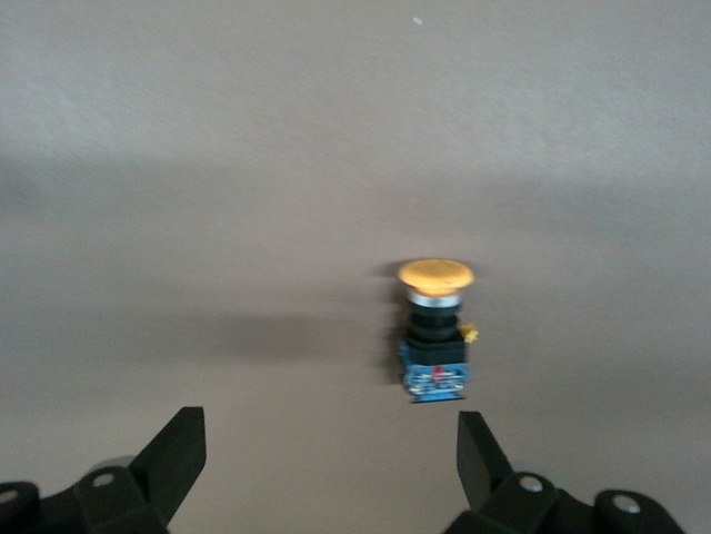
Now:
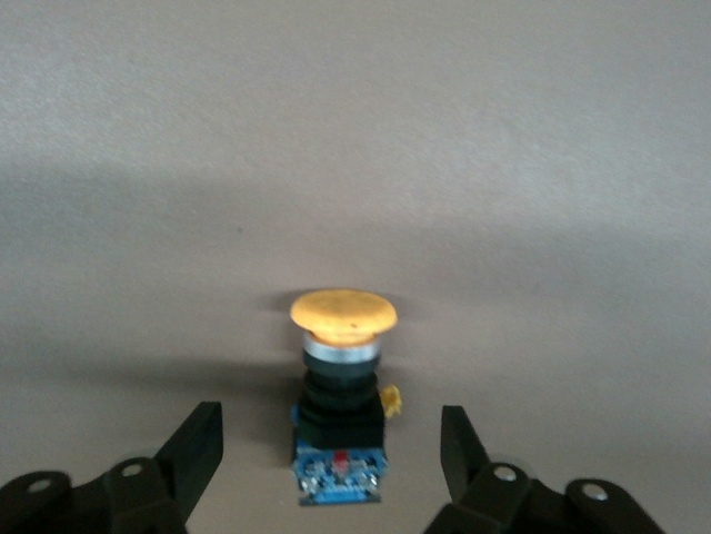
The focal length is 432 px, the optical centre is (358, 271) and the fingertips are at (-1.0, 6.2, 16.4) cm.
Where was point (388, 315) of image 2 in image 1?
[466, 275]
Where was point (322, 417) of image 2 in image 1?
[423, 344]
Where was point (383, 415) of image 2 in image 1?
[464, 342]
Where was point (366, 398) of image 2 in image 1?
[452, 331]
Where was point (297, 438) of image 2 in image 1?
[406, 359]
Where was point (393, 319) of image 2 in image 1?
[470, 277]
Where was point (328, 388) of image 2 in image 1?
[426, 325]
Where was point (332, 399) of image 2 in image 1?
[429, 332]
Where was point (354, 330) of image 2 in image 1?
[445, 286]
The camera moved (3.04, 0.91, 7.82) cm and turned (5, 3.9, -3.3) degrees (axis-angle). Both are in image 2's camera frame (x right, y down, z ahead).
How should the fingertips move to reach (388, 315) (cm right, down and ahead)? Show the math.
Same point in image 1: (466, 275)
Lens distortion: small
Corrected for the turn = (466, 275) rotated by (-5, -3.9, 3.3) degrees = (434, 318)
Shift in x = 434 - 388 = 46 px
Pixels from centre = 434 - 358 = 76 px
Depth = (focal length * move right - pixels from centre * move ahead) / shift = (432 * 3.04 - 76 * 7.82) / 46 = (1313.28 - 594.32) / 46 = 718.96 / 46 = 15.6 cm
Right of the camera = (x - centre x) * depth / focal length = (388 - 358) * 15.6 / 432 = 1.1 cm
Down from the camera = (y - centre y) * depth / focal length = (315 - 271) * 15.6 / 432 = 1.6 cm
From the fingertips = (right, down, depth) - fingertips = (1.1, 1.6, 15.6) - (-1.0, 6.2, 16.4) = (2.1, -4.6, -0.8) cm
Between the fingers? no
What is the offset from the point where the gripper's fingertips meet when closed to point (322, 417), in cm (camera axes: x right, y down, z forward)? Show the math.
Same point in image 1: (423, 344)
Lens distortion: small
Corrected for the turn = (423, 344) rotated by (-5, -3.9, 3.3) degrees = (389, 386)
Shift in x = 389 - 322 = 67 px
Pixels from centre = 389 - 358 = 31 px
Depth = (focal length * move right - pixels from centre * move ahead) / shift = (432 * 3.04 - 31 * 7.82) / 67 = (1313.28 - 242.42) / 67 = 1070.86 / 67 = 16.0 cm
Right of the camera = (x - centre x) * depth / focal length = (322 - 358) * 16.0 / 432 = -1.3 cm
Down from the camera = (y - centre y) * depth / focal length = (417 - 271) * 16.0 / 432 = 5.4 cm
From the fingertips = (right, down, depth) - fingertips = (-1.3, 5.4, 16.0) - (-1.0, 6.2, 16.4) = (-0.3, -0.8, -0.4) cm
Between the fingers? yes
